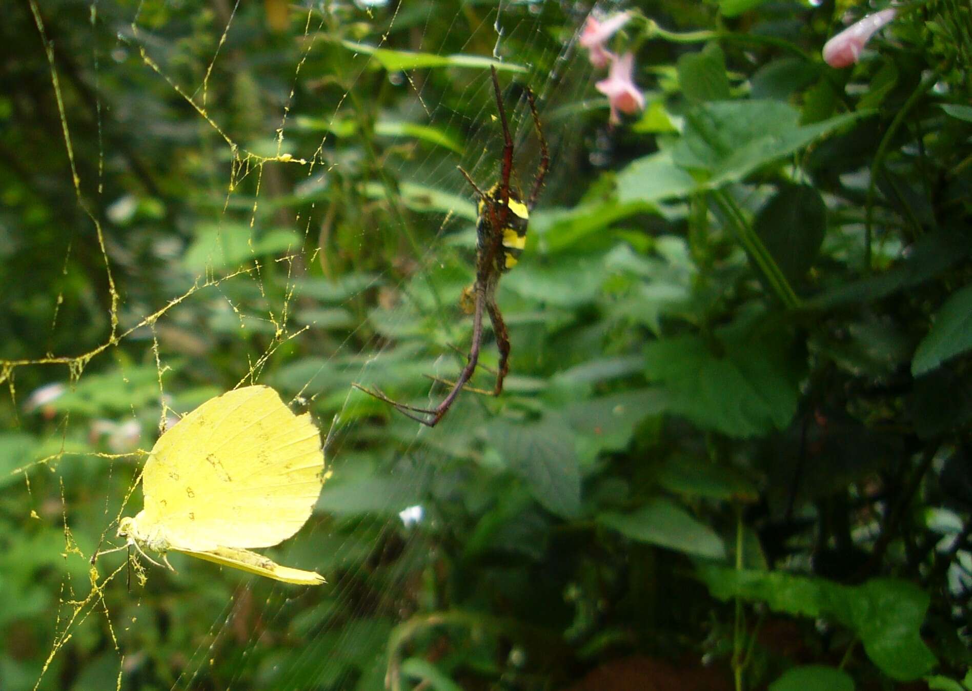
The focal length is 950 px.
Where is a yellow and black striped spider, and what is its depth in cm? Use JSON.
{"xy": [491, 259], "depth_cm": 16.7}
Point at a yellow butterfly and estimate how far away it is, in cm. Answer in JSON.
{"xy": [231, 483], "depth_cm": 12.8}
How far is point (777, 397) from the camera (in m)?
0.196
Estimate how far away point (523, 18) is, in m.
0.226
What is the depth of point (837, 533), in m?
0.219
